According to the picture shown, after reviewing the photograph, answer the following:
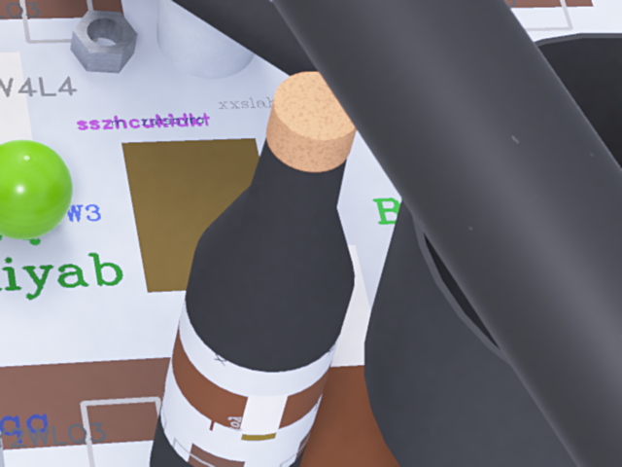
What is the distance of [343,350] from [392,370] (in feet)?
0.179

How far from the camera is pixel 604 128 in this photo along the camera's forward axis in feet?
3.582

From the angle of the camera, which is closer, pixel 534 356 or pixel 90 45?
pixel 534 356

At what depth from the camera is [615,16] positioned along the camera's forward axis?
3.995ft

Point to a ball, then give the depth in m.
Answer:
(32,189), 1.044 m

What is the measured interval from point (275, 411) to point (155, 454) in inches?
3.33

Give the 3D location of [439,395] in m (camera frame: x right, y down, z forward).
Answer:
(0.051, 0.064, 0.982)

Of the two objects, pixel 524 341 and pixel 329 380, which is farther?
pixel 329 380

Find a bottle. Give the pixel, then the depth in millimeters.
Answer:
(264,299), 887 millimeters

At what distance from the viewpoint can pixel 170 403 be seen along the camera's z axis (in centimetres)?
96.5

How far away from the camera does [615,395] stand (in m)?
0.538

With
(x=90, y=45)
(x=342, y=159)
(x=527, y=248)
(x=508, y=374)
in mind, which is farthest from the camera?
(x=90, y=45)

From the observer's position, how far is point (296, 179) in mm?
850

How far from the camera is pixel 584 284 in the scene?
543 mm

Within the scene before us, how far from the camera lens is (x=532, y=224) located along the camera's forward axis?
0.547 m

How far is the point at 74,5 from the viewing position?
1.162 metres

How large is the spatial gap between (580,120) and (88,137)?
1.884 feet

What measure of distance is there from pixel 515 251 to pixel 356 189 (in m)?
0.576

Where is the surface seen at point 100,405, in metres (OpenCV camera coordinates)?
(-0.087, 0.071, 1.030)
